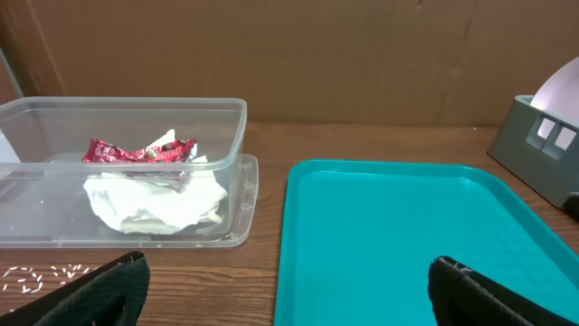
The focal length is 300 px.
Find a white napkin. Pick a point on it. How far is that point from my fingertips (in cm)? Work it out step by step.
Where the fingertips would meet: at (287, 268), depth ~ 9.5 cm
White napkin: at (139, 206), depth ~ 30.3 cm
Ahead = object depth - fingertip depth = 30.3 - 9.5 = 20.8 cm
Right of the fingertips ~ -15.6 cm
Down from the fingertips ~ 1.0 cm
Distance = sqrt(ahead**2 + right**2 + down**2) = sqrt(20.8**2 + (-15.6)**2 + 1.0**2) = 26.0 cm
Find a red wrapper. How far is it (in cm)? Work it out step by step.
Pixel: (103, 153)
Edges: (88, 151), (190, 151)
Apparent size = 190 - 88 = 102 px
Real size ~ 12.4 cm
Distance from the camera = focal length * real size / apparent size = 300 * 12.4 / 102 = 36.5 cm
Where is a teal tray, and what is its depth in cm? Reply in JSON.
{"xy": [378, 215], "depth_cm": 36.7}
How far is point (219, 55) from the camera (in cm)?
54.3
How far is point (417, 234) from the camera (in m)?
0.34
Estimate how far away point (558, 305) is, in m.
0.27
